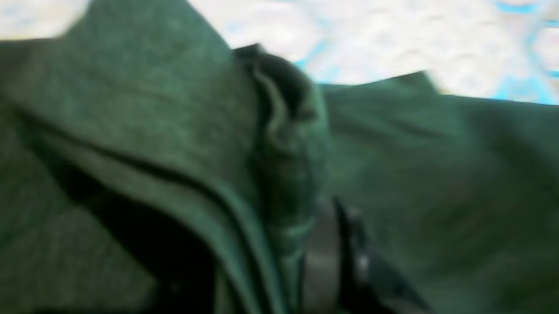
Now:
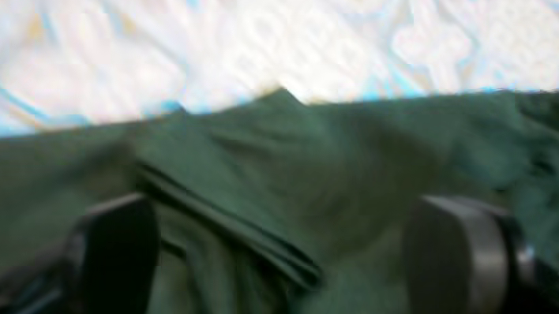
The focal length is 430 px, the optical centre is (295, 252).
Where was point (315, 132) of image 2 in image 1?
[450, 129]
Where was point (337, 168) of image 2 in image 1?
[462, 173]
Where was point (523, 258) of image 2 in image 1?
on the gripper
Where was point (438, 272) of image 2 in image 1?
on the gripper
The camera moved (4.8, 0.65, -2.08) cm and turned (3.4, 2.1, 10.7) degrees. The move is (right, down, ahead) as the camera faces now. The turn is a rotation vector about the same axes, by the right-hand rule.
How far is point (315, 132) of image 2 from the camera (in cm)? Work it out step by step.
Match in image 1: (450, 129)
Lens distortion: small
Without the rotation = (450, 129) rotated by (-3.4, -2.1, -10.7) degrees = (408, 133)
Disparity in x = 408 - 315 = 93 px
Pixels from centre = 408 - 295 = 113 px
Depth = (focal length * move right - pixels from centre * move ahead) / disparity = (430 * 4.8 - 113 * (-2.08)) / 93 = (2064 - (-235.04)) / 93 = 2299.04 / 93 = 24.7 cm
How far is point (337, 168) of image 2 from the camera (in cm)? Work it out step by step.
Match in image 1: (462, 173)
Lens distortion: small
Without the rotation = (462, 173) rotated by (-3.4, -2.1, -10.7) degrees = (428, 172)
Disparity in x = 428 - 337 = 91 px
Pixels from centre = 428 - 295 = 133 px
Depth = (focal length * move right - pixels from centre * move ahead) / disparity = (430 * 4.8 - 133 * (-2.08)) / 91 = (2064 - (-276.64)) / 91 = 2340.64 / 91 = 25.7 cm
